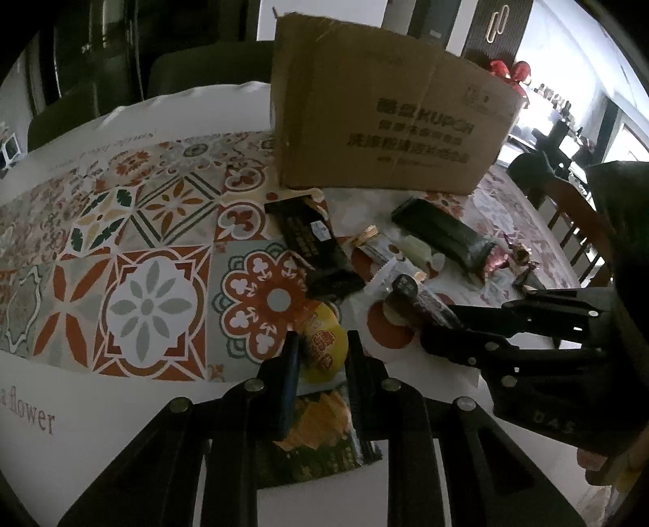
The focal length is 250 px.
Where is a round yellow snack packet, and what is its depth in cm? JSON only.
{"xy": [327, 344], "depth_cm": 11.1}
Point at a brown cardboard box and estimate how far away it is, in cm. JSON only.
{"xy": [370, 107], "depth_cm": 15.0}
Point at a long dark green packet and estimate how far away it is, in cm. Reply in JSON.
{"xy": [478, 255], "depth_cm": 17.9}
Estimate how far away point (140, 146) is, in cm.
24.4
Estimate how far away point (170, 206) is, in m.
0.18
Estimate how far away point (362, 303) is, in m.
0.16
